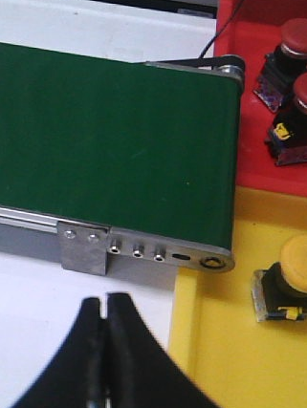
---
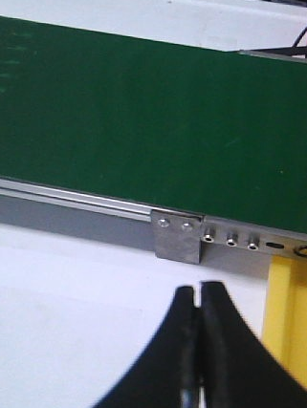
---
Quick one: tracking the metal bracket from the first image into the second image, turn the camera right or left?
right

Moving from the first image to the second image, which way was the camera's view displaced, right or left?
left

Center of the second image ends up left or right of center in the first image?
left

